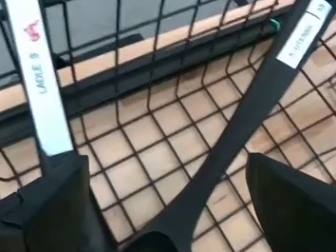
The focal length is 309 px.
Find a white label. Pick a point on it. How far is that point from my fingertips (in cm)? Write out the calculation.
Where the fingertips would meet: at (173, 169), depth ≈ 11.0 cm
White label: at (36, 84), depth ≈ 13.0 cm
Forward = object depth − fingertip depth = 13.0 − 11.0 = 2.0 cm
Right of the fingertips ≈ -5.6 cm
Down from the fingertips ≈ -3.2 cm
Total distance = √(forward² + right² + down²) = √(2.0² + (-5.6)² + (-3.2)²) = 6.8 cm
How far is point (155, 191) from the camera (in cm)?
23.3
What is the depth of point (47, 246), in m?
0.070
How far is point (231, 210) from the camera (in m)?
0.238
